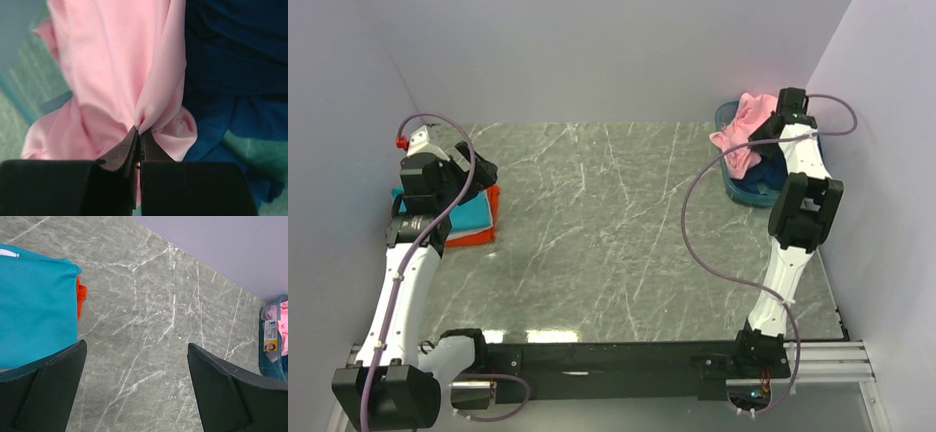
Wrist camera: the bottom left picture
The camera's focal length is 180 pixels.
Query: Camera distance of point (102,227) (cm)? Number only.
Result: 44.2
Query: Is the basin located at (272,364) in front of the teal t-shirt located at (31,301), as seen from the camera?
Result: nope
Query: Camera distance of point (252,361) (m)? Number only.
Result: 0.640
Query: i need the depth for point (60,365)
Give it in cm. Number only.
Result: 10.4
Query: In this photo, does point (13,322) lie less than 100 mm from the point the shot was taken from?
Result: nope
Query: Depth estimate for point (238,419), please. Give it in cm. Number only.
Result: 7.1
